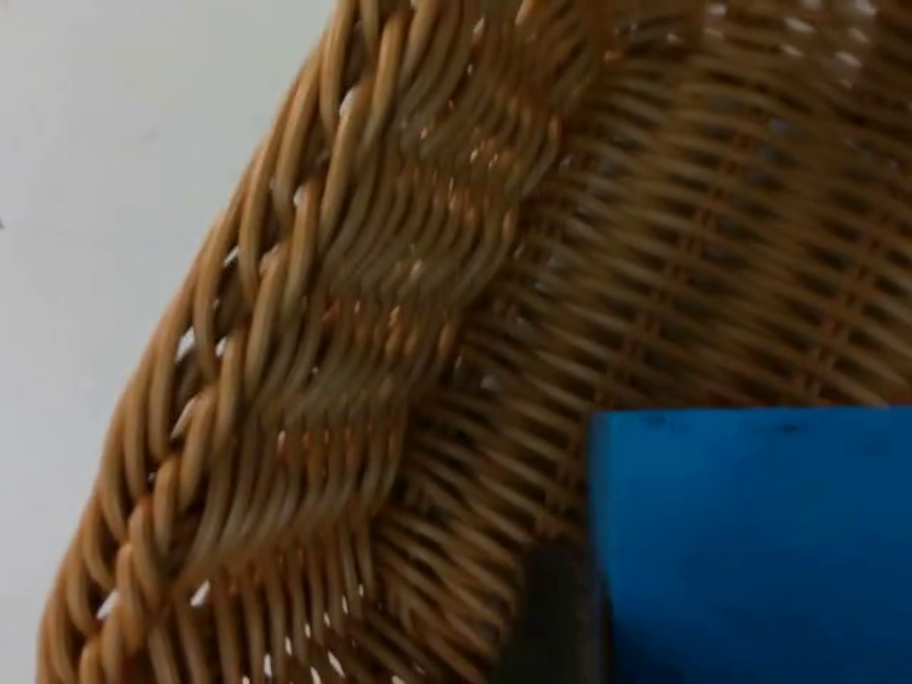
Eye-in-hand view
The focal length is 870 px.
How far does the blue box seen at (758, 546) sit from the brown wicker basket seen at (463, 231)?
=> Around 0.076 metres.
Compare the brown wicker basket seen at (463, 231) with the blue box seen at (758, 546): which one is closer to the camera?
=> The blue box.
